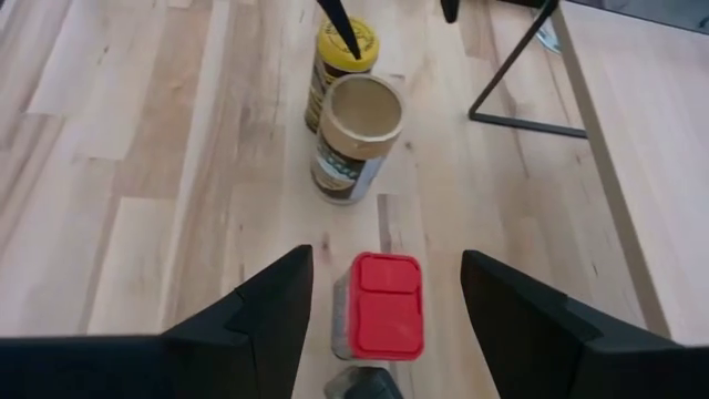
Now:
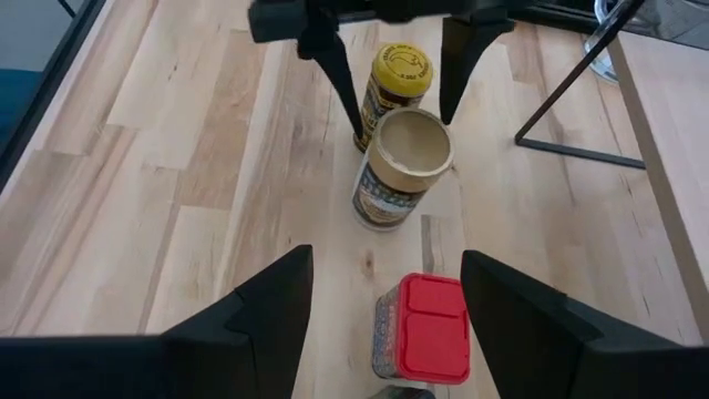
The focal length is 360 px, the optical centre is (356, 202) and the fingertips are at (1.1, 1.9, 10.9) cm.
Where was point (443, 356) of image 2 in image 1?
[396, 333]
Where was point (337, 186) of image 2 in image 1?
[290, 168]
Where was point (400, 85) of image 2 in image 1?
[345, 60]
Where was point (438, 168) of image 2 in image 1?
[390, 131]
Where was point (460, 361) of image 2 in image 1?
[413, 337]
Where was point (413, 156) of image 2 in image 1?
[365, 122]
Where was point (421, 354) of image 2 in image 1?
[374, 332]
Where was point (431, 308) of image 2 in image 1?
[383, 287]
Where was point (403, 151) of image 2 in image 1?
[354, 117]
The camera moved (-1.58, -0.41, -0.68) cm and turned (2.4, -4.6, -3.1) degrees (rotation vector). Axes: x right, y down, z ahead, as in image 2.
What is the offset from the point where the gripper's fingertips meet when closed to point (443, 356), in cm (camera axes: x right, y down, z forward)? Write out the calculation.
Match in image 1: (396, 333)
Lens distortion: small
Without the rotation = (396, 333) rotated by (-2.4, 4.6, 3.1) degrees = (419, 355)
Disparity in x = 419 − 443 = -24 px
Pixels from centre = 419 − 356 = 63 px
Depth = (focal length × move right − pixels from centre × move ahead) ÷ disparity = (360 × (-1.58) − 63 × (-0.68)) ÷ (-24) = (-568.8 − (-42.84)) ÷ (-24) = -525.96 ÷ (-24) = 21.9 cm
Right of the camera = (x − centre x) × depth ÷ focal length = (443 − 356) × 21.9 ÷ 360 = 5.3 cm
Down from the camera = (y − centre y) × depth ÷ focal length = (356 − 202) × 21.9 ÷ 360 = 9.4 cm
From the fingertips = (right, down, depth) − fingertips = (5.3, 9.4, 21.9) − (1.1, 1.9, 10.9) = (4.2, 7.5, 11.0) cm
Between the fingers? no
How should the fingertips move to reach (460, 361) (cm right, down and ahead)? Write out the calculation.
Match in image 1: (413, 337)
Lens distortion: small
Without the rotation = (413, 337) rotated by (-2.4, 4.6, 3.1) degrees = (436, 361)
Disparity in x = 436 − 460 = -24 px
Pixels from centre = 436 − 356 = 80 px
Depth = (focal length × move right − pixels from centre × move ahead) ÷ disparity = (360 × (-1.58) − 80 × (-0.68)) ÷ (-24) = (-568.8 − (-54.4)) ÷ (-24) = -514.4 ÷ (-24) = 21.4 cm
Right of the camera = (x − centre x) × depth ÷ focal length = (460 − 356) × 21.4 ÷ 360 = 6.2 cm
Down from the camera = (y − centre y) × depth ÷ focal length = (361 − 202) × 21.4 ÷ 360 = 9.5 cm
From the fingertips = (right, down, depth) − fingertips = (6.2, 9.5, 21.4) − (1.1, 1.9, 10.9) = (5.1, 7.6, 10.5) cm
Between the fingers? no
